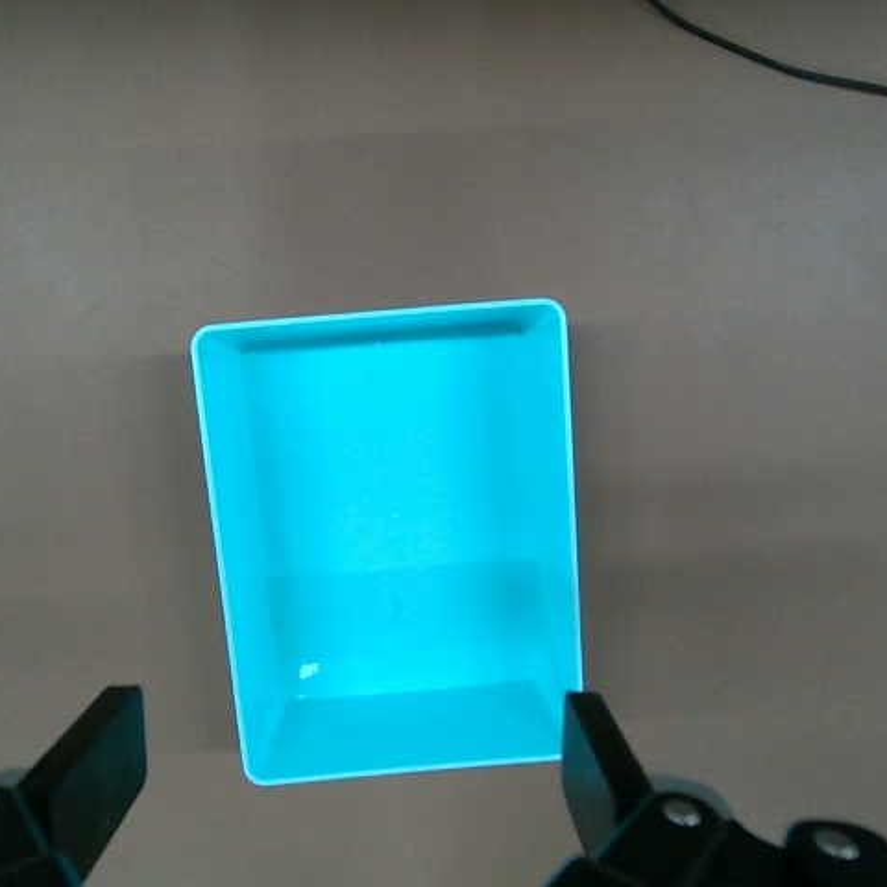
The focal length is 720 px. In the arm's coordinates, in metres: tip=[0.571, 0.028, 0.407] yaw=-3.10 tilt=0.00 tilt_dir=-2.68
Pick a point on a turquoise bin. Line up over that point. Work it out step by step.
Turquoise bin: at (388, 448)
Going straight down, the gripper lands at: (387, 463)
Offset right in the picture ~ 0.003 m
Offset up in the picture ~ 0.013 m
Picture right, in the arm's axes = (cos(yaw), sin(yaw)) = (cos(-3.10), sin(-3.10)) = (-0.999, -0.042)
Picture up, in the arm's axes = (-sin(yaw), cos(yaw)) = (0.042, -0.999)
Move = offset right * picture right + offset up * picture up = 0.003 * (-0.999, -0.042) + 0.013 * (0.042, -0.999) = (-0.002, -0.013) m
Goal = tip + move = (0.571, 0.028) + (-0.002, -0.013) = (0.569, 0.015) m
Distance to move = sqrt((-0.002)**2 + (-0.013)**2) = 0.013 m
Lined up before the move (within 0.02 m)? 0.013 < 0.02, so yes
